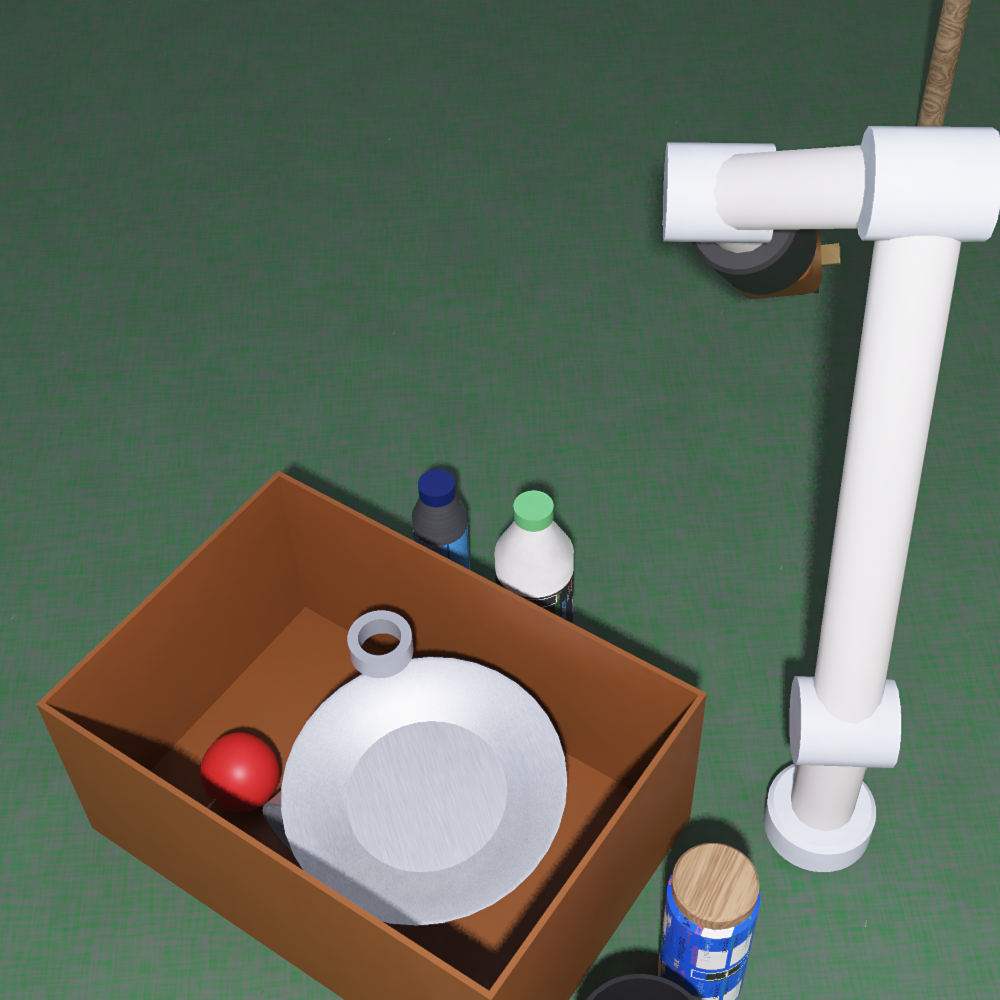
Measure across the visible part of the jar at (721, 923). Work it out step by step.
Physical size ≈ 5.7 cm
Opposite edges: (664, 916), (754, 927)
Size in the image = √((754 - 664)² + (927 - 916)²) = 91 px
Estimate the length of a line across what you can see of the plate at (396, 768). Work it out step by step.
Physical size ≈ 20.0 cm
Opposite edges: (313, 714), (539, 860)
Size in the image = √((539 - 313)² + (860 - 714)²) = 269 px
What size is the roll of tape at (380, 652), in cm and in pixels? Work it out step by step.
Physical size ≈ 5.0 cm
Opposite edges: (380, 611), (380, 677)
Size in the image = 677 - 611 = 66 px
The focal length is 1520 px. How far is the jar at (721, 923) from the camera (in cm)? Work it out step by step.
Distance from the camera = focal length × physical size / size in the image = 1520 × 5.7 / 91 = 95.2 cm
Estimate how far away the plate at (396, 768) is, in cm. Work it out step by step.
Distance from the camera = focal length × physical size / size in the image = 1520 × 20.0 / 269 = 113.0 cm
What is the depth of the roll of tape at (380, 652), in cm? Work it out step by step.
Distance from the camera = focal length × physical size / size in the image = 1520 × 5.0 / 66 = 115.2 cm
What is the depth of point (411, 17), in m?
1.93
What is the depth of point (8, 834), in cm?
117.2
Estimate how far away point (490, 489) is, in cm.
139.5
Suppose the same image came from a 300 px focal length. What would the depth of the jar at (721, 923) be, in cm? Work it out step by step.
Distance from the camera = focal length × physical size / size in the image = 300 × 5.7 / 91 = 18.8 cm
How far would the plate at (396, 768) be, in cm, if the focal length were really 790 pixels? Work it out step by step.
Distance from the camera = focal length × physical size / size in the image = 790 × 20.0 / 269 = 58.7 cm
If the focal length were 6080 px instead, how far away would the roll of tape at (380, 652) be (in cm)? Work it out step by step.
Distance from the camera = focal length × physical size / size in the image = 6080 × 5.0 / 66 = 460.6 cm
